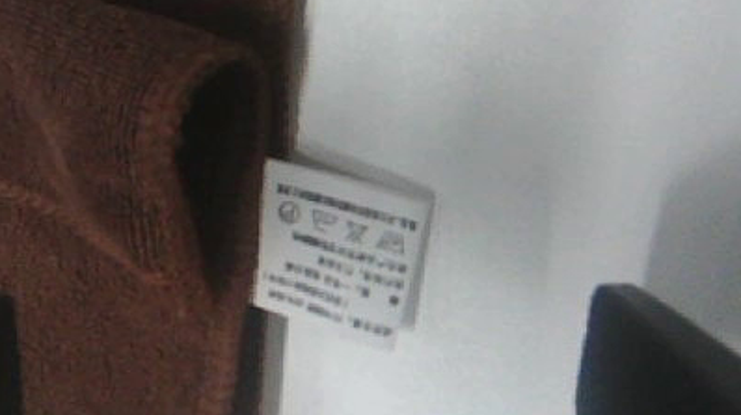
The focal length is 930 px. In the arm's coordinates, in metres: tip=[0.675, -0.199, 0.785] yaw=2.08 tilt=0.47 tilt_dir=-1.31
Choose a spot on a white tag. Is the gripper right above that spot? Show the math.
White tag: pixel (341, 237)
Where the gripper would land: (358, 292)
Error right in the picture ≈ -0.003 m
Error up in the picture ≈ 0.009 m
Picture right, in the arm's axes = (cos(yaw), sin(yaw)) = (cos(2.08), sin(2.08)) = (-0.487, 0.873)
Picture up, in the arm's axes = (-sin(yaw), cos(yaw)) = (-0.873, -0.487)
Move = error right · picture right + error up · picture up = -0.003 · (-0.487, 0.873) + 0.009 · (-0.873, -0.487) = (-0.006, -0.007) m
Goal = tip + move = (0.675, -0.199) + (-0.006, -0.007) = (0.669, -0.206) m
Length of the move = √((-0.006)² + (-0.007)²) = 0.009 m
Lined up (within 0.02 m)? 0.009 < 0.02, so yes
